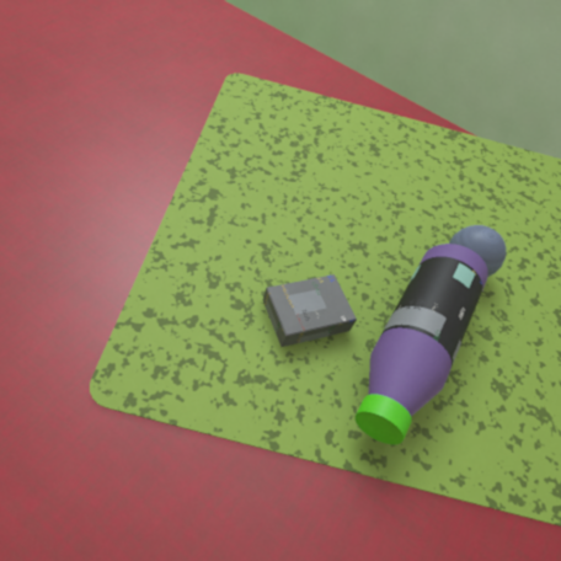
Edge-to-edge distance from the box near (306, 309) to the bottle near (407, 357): 0.7 inches
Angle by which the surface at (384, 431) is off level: 90 deg
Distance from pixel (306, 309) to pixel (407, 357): 3.0 inches
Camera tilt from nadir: 38 deg
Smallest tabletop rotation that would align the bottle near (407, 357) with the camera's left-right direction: 60 deg
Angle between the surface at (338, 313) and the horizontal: 0 deg
